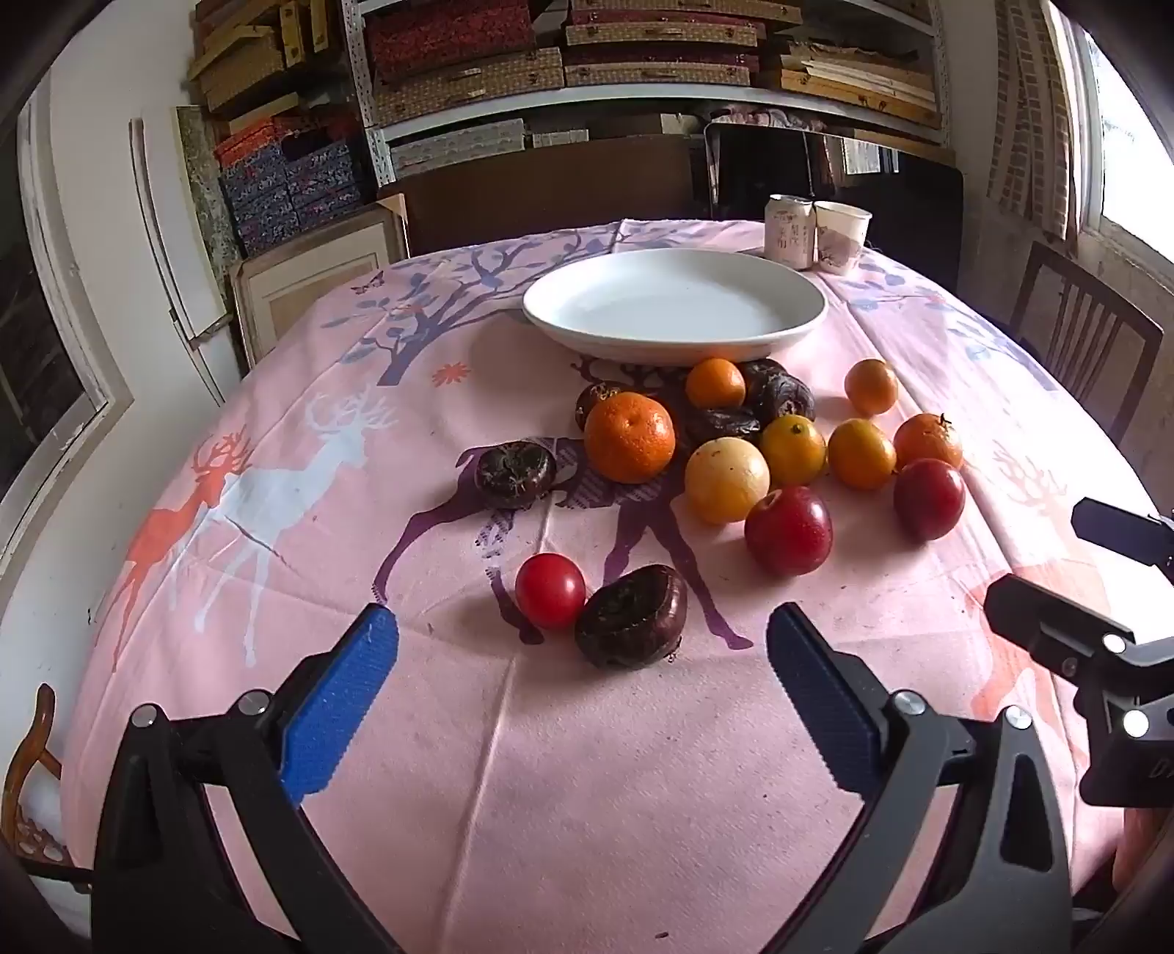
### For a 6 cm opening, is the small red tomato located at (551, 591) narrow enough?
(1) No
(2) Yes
(2) Yes

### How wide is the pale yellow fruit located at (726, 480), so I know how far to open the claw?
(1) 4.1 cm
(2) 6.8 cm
(1) 4.1 cm

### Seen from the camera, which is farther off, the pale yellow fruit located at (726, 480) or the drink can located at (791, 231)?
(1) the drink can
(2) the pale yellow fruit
(1) the drink can

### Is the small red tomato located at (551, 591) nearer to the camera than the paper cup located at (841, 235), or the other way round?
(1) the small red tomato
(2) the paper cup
(1) the small red tomato

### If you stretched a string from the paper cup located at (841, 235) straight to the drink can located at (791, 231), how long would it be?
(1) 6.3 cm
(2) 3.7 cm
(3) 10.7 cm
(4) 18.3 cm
(1) 6.3 cm

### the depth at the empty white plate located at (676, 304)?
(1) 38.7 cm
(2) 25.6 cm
(1) 38.7 cm

